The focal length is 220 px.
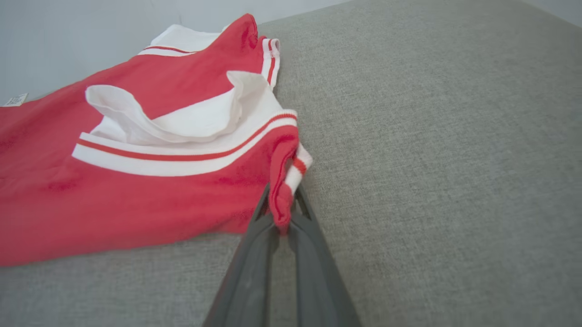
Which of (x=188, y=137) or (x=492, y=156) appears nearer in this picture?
(x=492, y=156)

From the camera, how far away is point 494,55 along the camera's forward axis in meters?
0.160

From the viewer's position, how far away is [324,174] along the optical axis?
0.127m

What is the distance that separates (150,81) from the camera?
8.16 inches

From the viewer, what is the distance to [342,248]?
105 mm

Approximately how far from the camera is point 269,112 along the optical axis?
145 mm

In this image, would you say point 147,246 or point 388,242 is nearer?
point 388,242

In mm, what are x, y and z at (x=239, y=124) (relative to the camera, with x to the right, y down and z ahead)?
(-34, -37, 146)

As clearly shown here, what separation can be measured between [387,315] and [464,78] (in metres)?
0.161

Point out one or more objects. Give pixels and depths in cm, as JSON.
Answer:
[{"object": "fabric", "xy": [45, 191], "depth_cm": 14.5}]

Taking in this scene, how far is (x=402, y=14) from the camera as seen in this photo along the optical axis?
22.5cm

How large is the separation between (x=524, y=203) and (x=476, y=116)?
0.059 m

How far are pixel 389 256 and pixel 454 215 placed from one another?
37 millimetres

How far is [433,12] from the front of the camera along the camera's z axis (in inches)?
8.55

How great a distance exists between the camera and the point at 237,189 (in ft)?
0.411

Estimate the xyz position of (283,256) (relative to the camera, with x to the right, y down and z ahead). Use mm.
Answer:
(-4, 36, 106)

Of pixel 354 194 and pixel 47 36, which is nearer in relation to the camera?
pixel 354 194

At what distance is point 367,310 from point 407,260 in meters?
0.028
